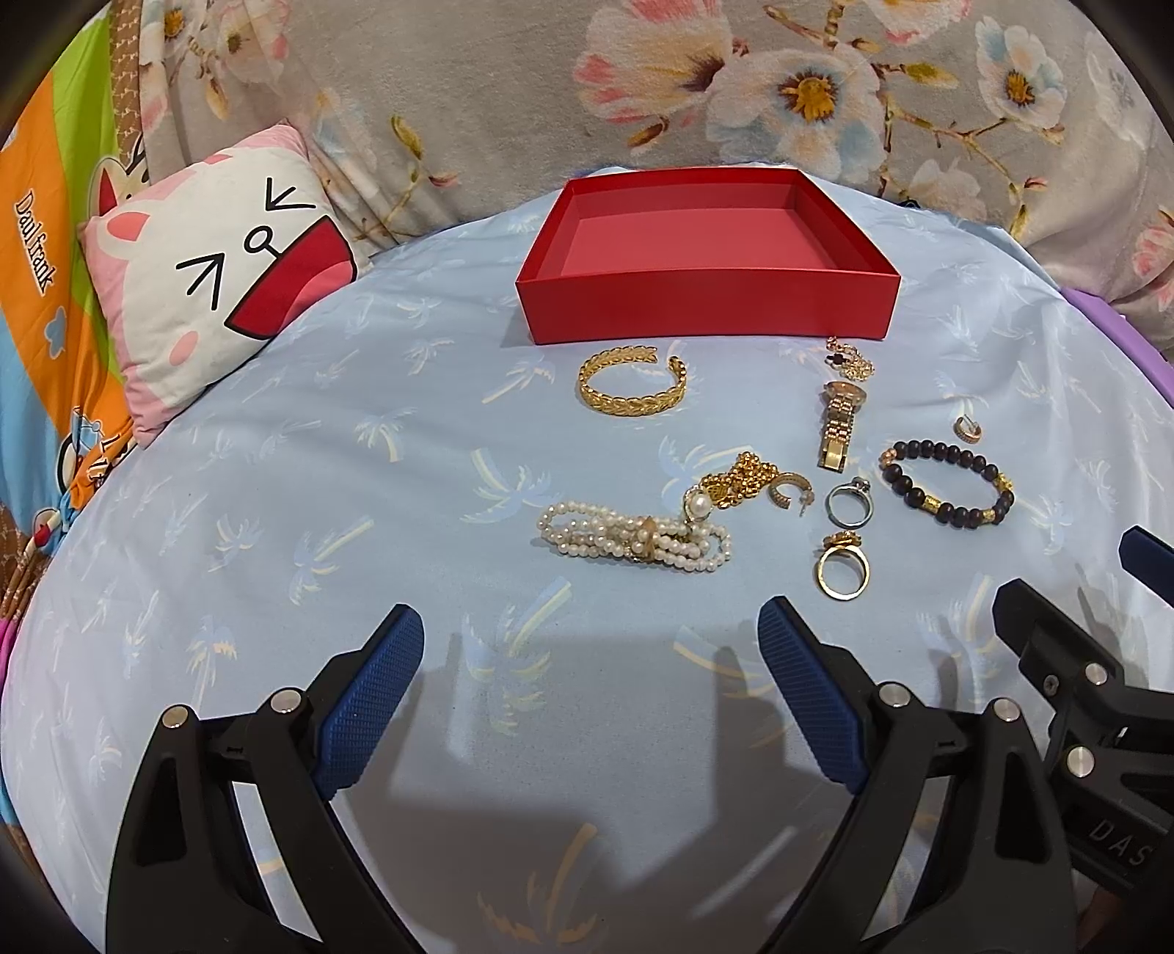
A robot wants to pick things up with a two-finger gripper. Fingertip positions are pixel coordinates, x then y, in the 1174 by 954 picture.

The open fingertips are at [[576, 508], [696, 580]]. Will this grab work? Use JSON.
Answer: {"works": false, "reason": "slips"}

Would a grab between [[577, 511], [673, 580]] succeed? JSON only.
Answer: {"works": false, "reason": "slips"}

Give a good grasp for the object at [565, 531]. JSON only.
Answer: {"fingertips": [[621, 610], [640, 487]]}

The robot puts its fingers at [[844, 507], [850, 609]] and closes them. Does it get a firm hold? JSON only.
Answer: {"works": true}

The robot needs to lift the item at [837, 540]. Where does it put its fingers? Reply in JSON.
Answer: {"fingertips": [[843, 590], [847, 522]]}

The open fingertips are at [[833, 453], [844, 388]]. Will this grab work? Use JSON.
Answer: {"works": false, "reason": "slips"}

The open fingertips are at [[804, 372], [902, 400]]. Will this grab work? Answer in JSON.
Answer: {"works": false, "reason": "slips"}

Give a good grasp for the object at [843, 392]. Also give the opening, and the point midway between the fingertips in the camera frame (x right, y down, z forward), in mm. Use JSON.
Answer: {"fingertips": [[795, 407], [892, 428]], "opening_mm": 53, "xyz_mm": [127, -29, 197]}

